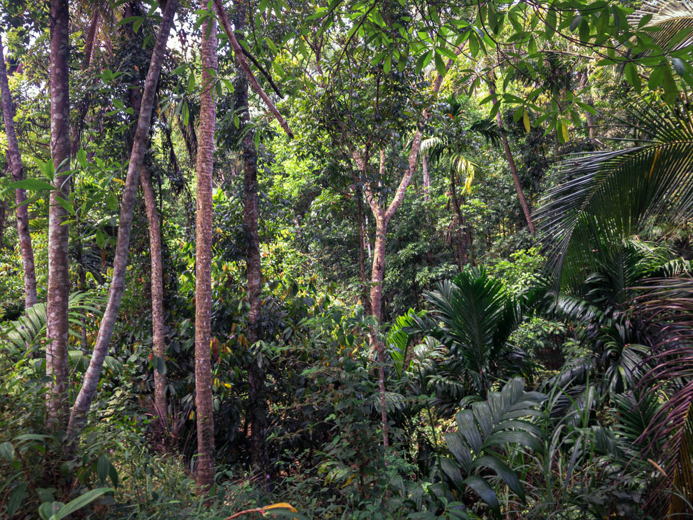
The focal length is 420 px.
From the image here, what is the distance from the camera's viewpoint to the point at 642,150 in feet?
9.77

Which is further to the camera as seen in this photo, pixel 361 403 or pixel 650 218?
pixel 650 218

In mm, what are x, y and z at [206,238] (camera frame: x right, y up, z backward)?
(-1143, 177, -3408)

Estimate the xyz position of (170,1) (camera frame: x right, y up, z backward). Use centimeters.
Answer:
(-108, 159, -257)

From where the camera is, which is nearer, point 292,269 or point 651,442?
point 651,442

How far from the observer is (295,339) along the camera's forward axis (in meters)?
4.37

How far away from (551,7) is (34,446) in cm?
286

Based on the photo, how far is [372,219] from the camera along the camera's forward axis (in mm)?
8094

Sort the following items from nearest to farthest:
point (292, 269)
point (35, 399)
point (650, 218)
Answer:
point (35, 399) < point (650, 218) < point (292, 269)

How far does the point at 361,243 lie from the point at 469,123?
26.3ft

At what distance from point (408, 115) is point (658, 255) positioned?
10.5 ft

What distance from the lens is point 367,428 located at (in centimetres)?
241

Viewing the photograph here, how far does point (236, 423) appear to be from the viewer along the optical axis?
13.7 feet

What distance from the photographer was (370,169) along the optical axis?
5477 mm

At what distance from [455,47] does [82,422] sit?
257cm

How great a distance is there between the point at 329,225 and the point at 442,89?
4.74 meters

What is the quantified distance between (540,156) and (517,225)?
270 centimetres

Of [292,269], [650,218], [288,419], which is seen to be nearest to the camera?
[650,218]

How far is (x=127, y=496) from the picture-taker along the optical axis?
78.0 inches

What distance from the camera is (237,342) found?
440cm

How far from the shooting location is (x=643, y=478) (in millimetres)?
2473

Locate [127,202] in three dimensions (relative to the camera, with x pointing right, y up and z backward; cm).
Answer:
(-124, 32, -236)

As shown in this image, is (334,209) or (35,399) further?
(334,209)
